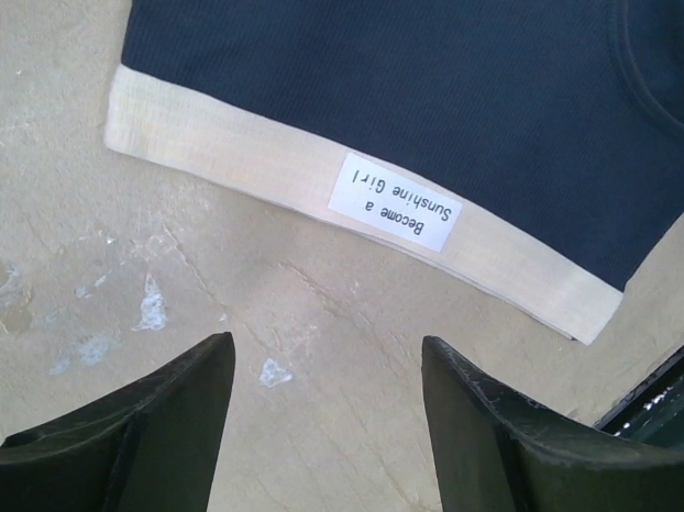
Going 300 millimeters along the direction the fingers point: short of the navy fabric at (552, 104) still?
No
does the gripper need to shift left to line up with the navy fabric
No
